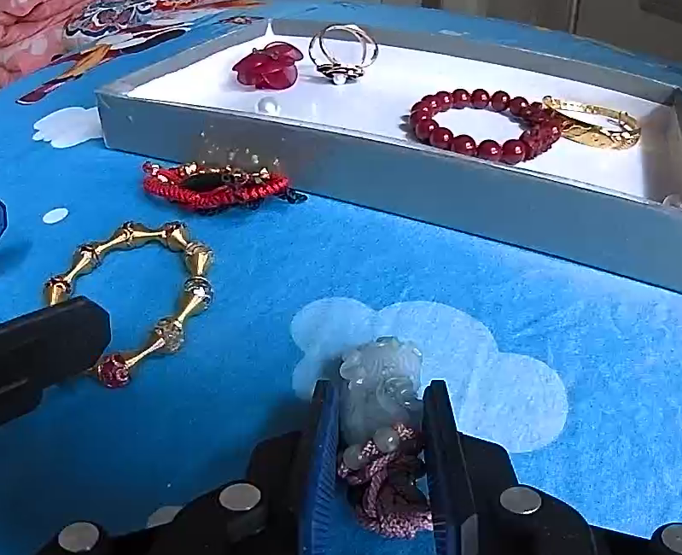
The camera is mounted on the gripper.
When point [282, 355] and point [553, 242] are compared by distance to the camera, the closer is point [282, 355].
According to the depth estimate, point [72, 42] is 74.6 centimetres from the camera.
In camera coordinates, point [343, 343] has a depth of 15.4 centimetres.
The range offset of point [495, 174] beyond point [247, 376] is 2.6 centimetres.
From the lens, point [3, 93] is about 38.2 centimetres away.
